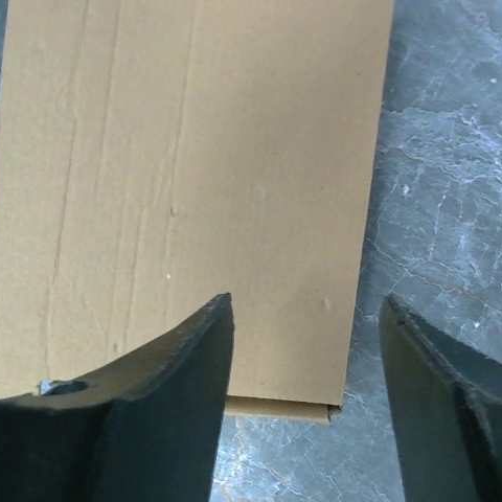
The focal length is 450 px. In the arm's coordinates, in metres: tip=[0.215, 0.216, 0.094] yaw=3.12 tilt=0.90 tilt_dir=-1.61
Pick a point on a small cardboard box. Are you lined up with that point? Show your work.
Small cardboard box: pixel (190, 107)
Going straight down, the gripper lands at: (304, 291)
Error right in the picture ≈ -0.050 m
Error up in the picture ≈ 0.081 m
Picture right, in the arm's axes = (cos(yaw), sin(yaw)) = (cos(3.12), sin(3.12)) = (-1.000, 0.022)
Picture up, in the arm's axes = (-sin(yaw), cos(yaw)) = (-0.022, -1.000)
Move = error right × picture right + error up × picture up = -0.050 × (-1.000, 0.022) + 0.081 × (-0.022, -1.000) = (0.048, -0.082) m
Target = tip + move = (0.215, 0.216) + (0.048, -0.082) = (0.263, 0.134) m
Length of the move = √(0.048² + (-0.082)²) = 0.095 m
Lined up (within 0.02 m)? 0.095 ≥ 0.02, so no
